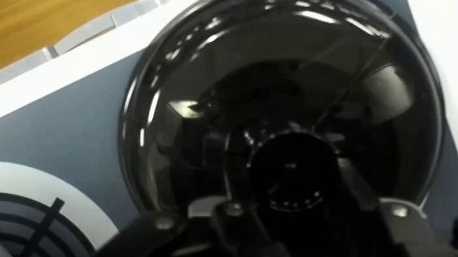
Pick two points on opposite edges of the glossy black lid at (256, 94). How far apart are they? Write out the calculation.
Actual span ≈ 11.0 cm
Endpoints: (127, 96), (439, 92)
Span in the image = √((439 - 127)² + (96 - 92)²) = 312 px
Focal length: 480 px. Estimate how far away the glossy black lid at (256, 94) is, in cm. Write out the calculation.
Distance = focal length · actual span / span in the image = 480 · 11.0 / 312 = 16.9 cm
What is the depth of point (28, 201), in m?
0.20
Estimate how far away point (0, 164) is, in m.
0.19
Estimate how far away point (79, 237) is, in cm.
20.2
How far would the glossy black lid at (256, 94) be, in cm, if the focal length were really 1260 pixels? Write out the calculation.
Distance = focal length · actual span / span in the image = 1260 · 11.0 / 312 = 44.4 cm
